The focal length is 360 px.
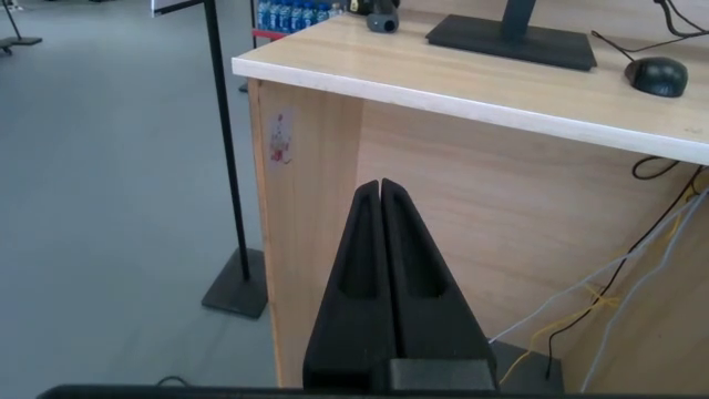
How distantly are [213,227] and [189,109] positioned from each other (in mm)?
994

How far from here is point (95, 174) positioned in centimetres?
171.5

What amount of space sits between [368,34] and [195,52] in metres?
2.693

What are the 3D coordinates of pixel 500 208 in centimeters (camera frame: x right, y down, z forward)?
(39.1, 0.5, 90.4)

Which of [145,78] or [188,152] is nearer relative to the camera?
[188,152]

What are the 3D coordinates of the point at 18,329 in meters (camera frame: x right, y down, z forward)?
(-1.051, 0.394, 1.170)

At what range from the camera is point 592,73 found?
443 mm

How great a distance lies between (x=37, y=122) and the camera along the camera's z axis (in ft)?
6.662

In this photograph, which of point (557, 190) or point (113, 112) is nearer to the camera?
point (557, 190)

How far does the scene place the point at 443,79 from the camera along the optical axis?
1.257ft

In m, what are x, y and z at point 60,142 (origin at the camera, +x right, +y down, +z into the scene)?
(-1.494, -0.341, 1.894)

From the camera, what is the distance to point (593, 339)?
0.977 metres

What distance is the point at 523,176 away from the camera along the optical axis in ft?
2.731

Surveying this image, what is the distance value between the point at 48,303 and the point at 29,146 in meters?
1.095

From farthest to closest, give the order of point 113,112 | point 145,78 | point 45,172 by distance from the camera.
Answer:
1. point 145,78
2. point 113,112
3. point 45,172

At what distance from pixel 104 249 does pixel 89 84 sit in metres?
1.539

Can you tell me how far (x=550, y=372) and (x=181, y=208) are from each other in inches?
59.31

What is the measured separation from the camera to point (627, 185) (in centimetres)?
77.4

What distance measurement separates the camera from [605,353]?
90.2 cm

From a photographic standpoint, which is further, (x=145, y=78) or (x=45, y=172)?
(x=145, y=78)

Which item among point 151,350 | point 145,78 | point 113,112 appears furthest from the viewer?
point 145,78

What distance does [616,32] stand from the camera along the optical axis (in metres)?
0.599

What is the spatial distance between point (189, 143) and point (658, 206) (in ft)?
6.243
